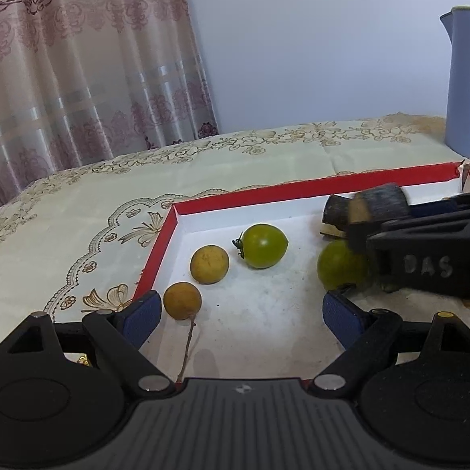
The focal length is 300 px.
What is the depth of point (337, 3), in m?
0.835
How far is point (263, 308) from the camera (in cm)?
20.3
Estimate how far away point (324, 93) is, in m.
1.062
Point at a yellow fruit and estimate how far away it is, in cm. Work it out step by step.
Position in the image: (210, 261)
Opposite edges: (190, 264), (228, 264)
Span in pixels = 228 − 190 = 38 px
True span ≈ 2.9 cm
Depth = focal length × true span ÷ span in pixels = 300 × 2.9 ÷ 38 = 22.9 cm
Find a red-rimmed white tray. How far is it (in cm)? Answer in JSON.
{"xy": [259, 322], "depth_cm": 19.2}
